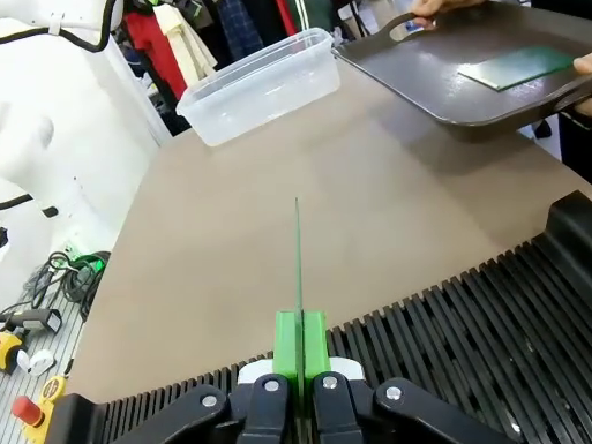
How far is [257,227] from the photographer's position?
50.6 centimetres

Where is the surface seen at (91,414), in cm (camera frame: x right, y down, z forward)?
(-18.4, 17.4, 31.7)

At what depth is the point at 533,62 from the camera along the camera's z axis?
1.179ft

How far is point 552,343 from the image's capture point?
21.5cm

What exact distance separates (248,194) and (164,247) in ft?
0.468

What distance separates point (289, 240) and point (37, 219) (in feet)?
5.135

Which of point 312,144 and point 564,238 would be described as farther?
point 312,144

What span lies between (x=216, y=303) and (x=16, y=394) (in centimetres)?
59.0

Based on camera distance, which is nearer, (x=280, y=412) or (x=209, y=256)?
(x=280, y=412)

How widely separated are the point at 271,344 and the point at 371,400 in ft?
0.820

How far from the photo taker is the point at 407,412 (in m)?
0.092

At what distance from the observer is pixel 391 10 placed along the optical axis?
299.2 cm

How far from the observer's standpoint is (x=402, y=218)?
405 millimetres

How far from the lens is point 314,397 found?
0.331ft

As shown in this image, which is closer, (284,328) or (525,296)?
(284,328)

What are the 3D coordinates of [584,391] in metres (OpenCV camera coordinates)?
(0.162, 0.095, 0.180)

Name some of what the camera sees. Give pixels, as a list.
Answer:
- PCB (297,257)

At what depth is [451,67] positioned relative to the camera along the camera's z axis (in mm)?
437
